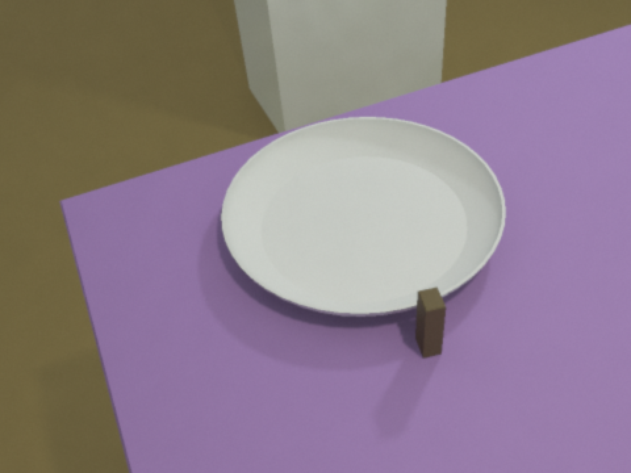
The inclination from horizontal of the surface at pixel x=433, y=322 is 90°.
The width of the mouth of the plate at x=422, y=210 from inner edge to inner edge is 24 cm.
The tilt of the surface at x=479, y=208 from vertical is 57°.
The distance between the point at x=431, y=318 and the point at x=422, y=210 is 16 cm.
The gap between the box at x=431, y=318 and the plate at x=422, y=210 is 1 cm.
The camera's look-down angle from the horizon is 46°.
